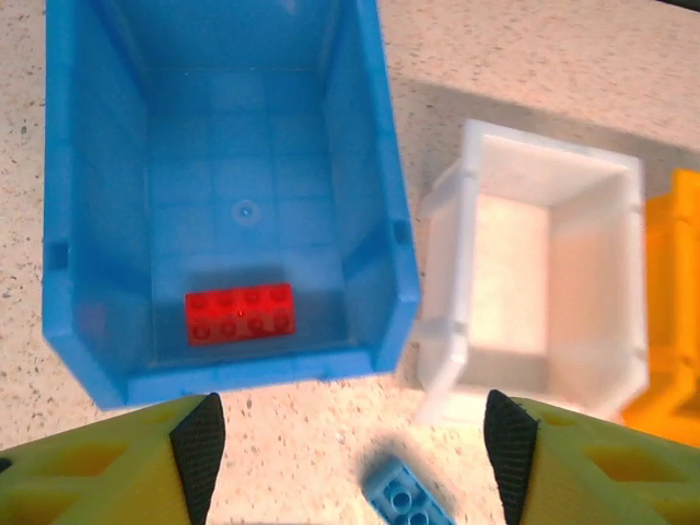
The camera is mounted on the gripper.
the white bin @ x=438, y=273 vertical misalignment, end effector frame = 5.9 cm down
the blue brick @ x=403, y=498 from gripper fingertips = 20.1 cm
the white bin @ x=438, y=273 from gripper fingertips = 19.1 cm
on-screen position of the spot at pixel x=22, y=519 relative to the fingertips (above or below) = below
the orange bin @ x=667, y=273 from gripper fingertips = 26.6 cm
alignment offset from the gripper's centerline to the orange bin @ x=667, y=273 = 19.7 cm to the right and 5.5 cm down
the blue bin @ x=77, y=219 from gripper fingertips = 14.8 cm
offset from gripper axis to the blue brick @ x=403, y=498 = 2.9 cm to the right and 17.3 cm down
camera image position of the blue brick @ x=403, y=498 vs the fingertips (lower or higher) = lower
